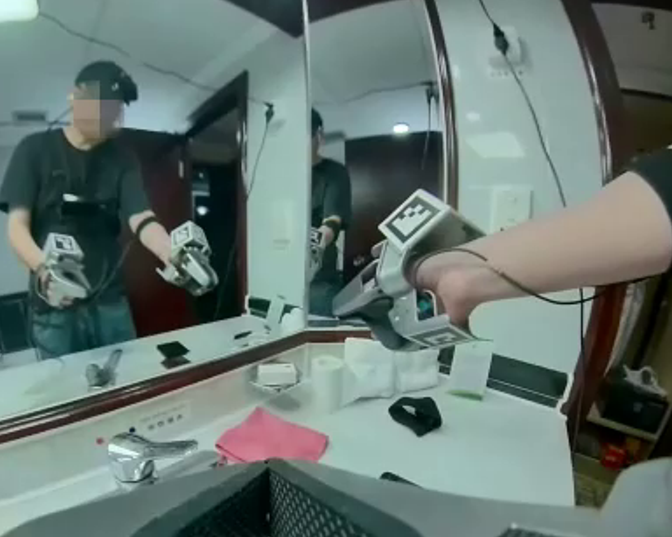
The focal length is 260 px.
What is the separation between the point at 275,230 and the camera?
41.80 inches

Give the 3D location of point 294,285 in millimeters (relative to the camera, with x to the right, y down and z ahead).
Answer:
(-157, 66, 1020)

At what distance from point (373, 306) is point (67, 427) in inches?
17.18

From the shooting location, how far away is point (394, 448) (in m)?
0.401

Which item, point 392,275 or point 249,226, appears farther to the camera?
point 249,226

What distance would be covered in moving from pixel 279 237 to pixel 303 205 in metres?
0.168

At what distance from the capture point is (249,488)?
69 millimetres

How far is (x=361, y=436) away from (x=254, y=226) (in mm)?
956

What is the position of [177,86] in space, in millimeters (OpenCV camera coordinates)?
(-863, -1165, 1315)

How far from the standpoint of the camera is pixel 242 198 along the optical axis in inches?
45.79

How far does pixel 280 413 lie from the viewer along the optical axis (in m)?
0.467

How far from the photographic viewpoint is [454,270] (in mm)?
260

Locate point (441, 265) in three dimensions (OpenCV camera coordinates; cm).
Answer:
(10.5, -0.5, 26.9)

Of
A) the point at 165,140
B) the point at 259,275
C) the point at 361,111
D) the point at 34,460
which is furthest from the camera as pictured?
the point at 165,140

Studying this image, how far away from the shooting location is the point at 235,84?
1148 millimetres

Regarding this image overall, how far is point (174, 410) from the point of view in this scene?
0.330m

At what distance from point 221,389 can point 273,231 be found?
76.0 cm

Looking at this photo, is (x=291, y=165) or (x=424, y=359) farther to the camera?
(x=291, y=165)

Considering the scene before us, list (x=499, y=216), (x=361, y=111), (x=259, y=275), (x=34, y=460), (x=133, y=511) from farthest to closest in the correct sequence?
(x=259, y=275) → (x=361, y=111) → (x=499, y=216) → (x=34, y=460) → (x=133, y=511)

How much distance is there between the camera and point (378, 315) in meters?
0.318

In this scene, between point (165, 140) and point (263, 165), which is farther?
point (165, 140)

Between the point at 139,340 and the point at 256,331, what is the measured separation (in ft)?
1.468

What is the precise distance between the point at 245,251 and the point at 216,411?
87.6 centimetres
